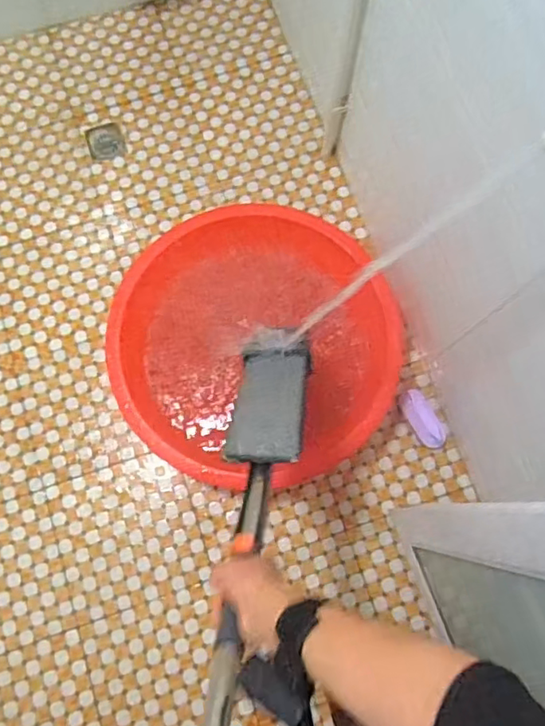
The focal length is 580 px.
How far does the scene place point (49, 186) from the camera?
1.510 meters

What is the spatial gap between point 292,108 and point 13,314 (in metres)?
0.893

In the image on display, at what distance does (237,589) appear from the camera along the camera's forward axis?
58.9 cm

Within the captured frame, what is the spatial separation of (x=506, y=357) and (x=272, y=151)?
834 millimetres

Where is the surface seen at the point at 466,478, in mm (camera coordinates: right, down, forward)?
(440, 262, 1334)

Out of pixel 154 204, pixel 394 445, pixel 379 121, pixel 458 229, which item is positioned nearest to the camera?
pixel 458 229

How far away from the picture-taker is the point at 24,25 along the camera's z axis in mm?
1636

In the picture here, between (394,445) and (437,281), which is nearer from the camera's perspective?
(437,281)

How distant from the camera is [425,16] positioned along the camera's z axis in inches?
34.88

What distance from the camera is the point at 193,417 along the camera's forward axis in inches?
52.11

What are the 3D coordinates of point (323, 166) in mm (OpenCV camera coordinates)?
(130, -507, 1508)

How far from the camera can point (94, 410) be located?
1371 millimetres

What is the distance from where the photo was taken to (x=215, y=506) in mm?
1332

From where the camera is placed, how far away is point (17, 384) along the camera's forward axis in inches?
54.45

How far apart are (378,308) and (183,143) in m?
0.703

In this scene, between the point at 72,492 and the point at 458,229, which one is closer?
the point at 458,229

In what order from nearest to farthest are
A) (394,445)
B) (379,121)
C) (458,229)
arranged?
(458,229) < (379,121) < (394,445)

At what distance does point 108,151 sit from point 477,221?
1000 mm

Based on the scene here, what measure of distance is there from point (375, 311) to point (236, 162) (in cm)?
57.0

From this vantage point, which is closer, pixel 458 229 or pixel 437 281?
pixel 458 229

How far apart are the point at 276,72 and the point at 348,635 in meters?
1.510

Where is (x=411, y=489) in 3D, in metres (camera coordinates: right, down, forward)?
(0.317, 0.289, 1.338)

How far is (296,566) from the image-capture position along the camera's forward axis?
1.289 m
